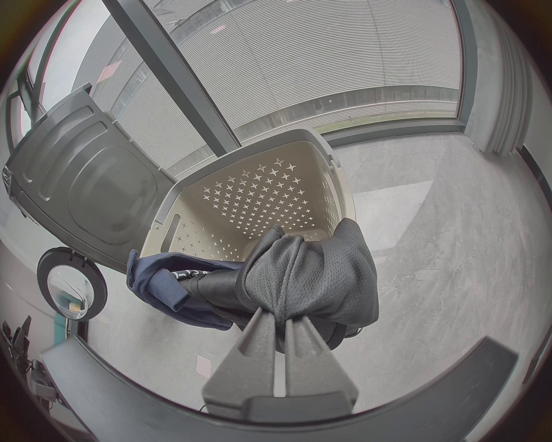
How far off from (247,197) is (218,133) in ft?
1.599

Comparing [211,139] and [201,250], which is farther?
[211,139]

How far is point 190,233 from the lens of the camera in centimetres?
36.8

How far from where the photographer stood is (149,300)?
0.179 m

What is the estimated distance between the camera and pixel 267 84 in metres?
0.541

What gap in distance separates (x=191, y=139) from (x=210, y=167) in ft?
2.177

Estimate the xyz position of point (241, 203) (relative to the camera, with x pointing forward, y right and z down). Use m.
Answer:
(0.407, -0.097, -0.048)

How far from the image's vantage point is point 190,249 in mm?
361

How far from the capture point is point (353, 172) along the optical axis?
1.940 ft

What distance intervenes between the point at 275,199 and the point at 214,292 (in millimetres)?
282

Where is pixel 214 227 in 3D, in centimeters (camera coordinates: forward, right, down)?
(44.8, -19.4, 2.2)

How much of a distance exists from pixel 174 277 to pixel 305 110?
0.841 metres

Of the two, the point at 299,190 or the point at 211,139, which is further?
the point at 211,139

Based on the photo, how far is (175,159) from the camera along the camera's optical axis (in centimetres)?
86.2

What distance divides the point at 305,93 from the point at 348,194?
728 mm

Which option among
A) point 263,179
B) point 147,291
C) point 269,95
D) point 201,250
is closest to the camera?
point 147,291

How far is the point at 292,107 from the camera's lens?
63.4 cm

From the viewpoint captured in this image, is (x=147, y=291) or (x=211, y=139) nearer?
(x=147, y=291)

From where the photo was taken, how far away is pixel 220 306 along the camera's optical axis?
186mm

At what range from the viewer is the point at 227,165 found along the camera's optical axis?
0.310 m

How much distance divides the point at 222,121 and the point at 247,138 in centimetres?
17.2

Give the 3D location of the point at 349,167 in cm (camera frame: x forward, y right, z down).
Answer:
(61.4, 33.1, -24.1)

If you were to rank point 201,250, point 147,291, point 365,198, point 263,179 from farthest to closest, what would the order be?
point 365,198
point 201,250
point 263,179
point 147,291
